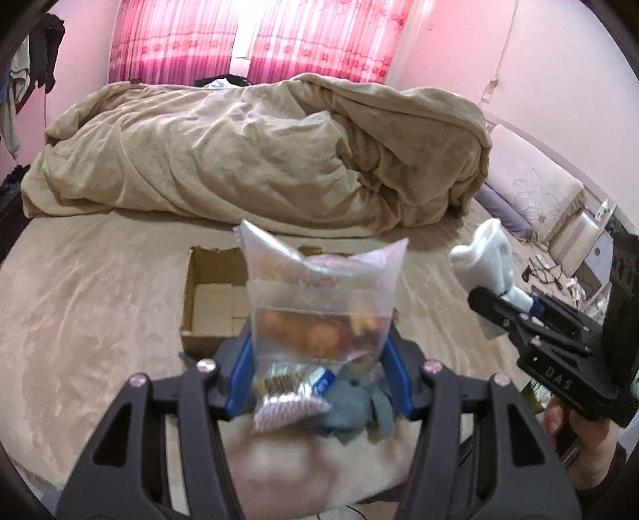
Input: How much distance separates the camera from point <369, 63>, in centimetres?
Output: 209.5
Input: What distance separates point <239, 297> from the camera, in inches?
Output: 12.8
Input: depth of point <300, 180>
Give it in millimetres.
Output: 409
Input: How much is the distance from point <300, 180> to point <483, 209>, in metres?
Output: 1.103
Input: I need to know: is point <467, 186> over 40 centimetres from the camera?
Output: Yep
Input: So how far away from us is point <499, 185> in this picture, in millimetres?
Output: 1077
